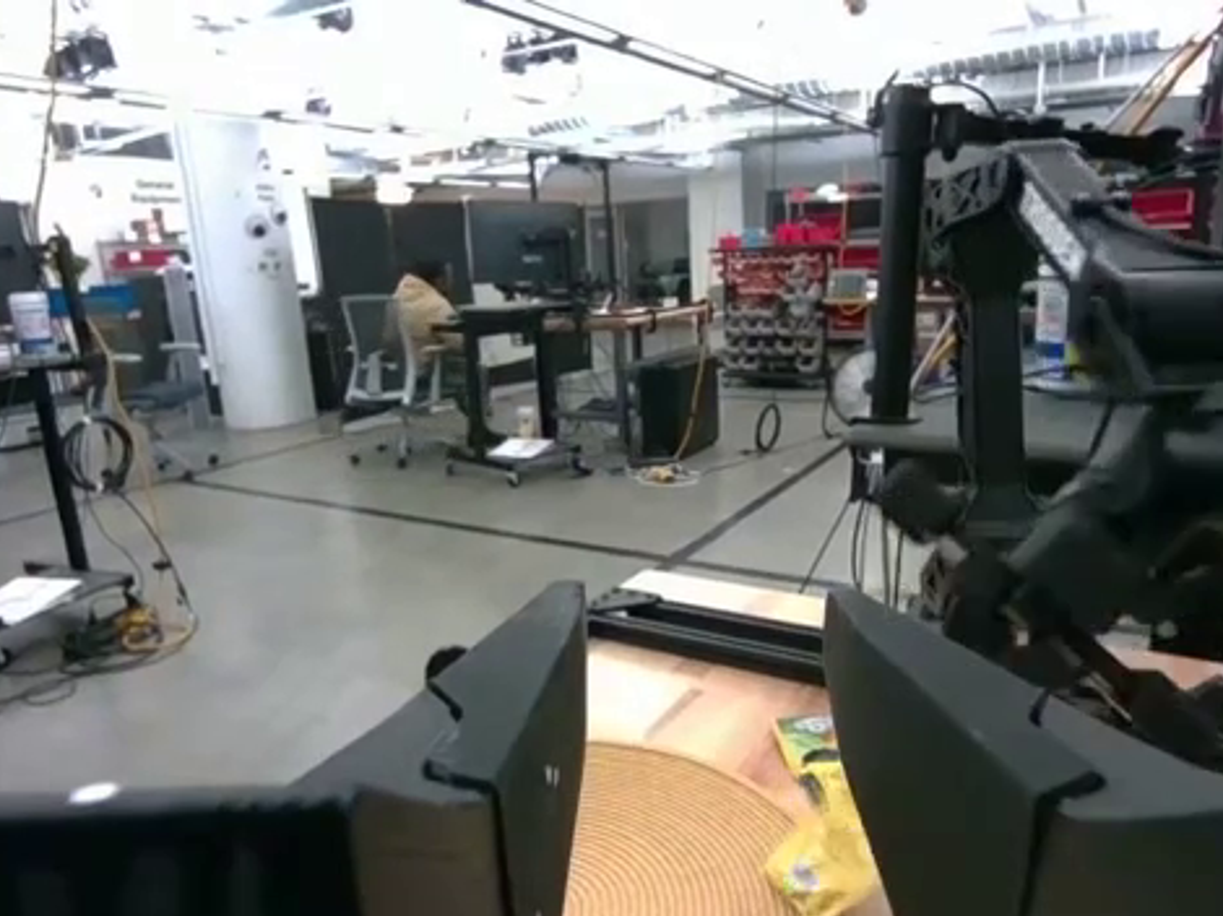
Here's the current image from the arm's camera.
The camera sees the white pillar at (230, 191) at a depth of 569 centimeters.
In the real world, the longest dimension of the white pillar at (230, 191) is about 208 centimeters.
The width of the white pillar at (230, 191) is 63 centimeters.
